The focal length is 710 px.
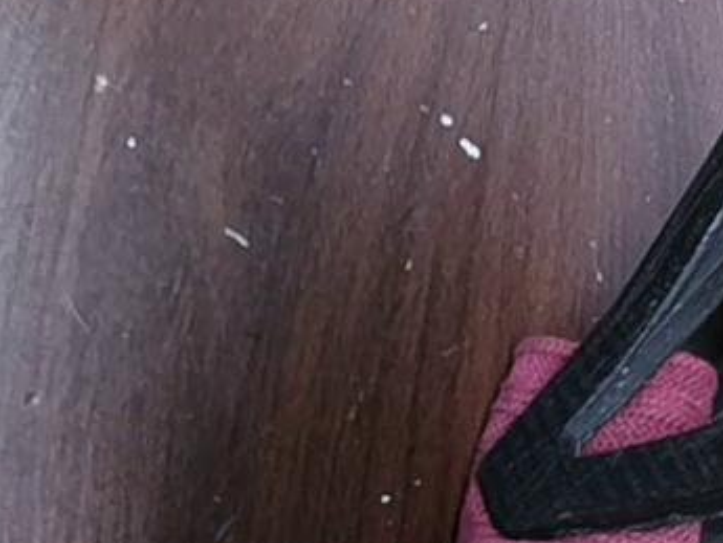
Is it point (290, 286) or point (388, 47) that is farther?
point (388, 47)

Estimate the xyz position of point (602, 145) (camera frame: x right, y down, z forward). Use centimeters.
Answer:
(5.5, -3.0, 15.5)

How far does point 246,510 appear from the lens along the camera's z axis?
0.100 metres

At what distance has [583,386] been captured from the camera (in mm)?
101

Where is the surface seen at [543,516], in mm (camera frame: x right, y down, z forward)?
(25, 34, 93)

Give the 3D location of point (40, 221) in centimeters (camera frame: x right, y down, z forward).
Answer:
(-4.8, -0.8, 9.8)

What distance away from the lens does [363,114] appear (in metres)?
0.128

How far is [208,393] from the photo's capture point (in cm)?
10.3

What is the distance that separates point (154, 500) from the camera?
0.311ft

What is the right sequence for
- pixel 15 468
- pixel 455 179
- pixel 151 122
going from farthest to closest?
pixel 455 179
pixel 151 122
pixel 15 468

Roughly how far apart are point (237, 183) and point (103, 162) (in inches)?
0.87

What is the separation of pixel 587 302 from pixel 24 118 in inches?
4.35

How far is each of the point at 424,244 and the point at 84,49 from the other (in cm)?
6.8

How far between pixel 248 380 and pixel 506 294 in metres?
0.052

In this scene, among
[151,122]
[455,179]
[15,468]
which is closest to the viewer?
[15,468]

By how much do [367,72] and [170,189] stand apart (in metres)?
0.045

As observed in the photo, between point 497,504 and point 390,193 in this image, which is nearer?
point 497,504

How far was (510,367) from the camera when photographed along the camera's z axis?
0.415 feet

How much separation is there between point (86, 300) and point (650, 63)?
151 mm

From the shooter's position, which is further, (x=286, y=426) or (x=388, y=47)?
(x=388, y=47)

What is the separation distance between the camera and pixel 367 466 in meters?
0.110

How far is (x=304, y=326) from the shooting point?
112mm

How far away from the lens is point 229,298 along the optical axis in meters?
0.108
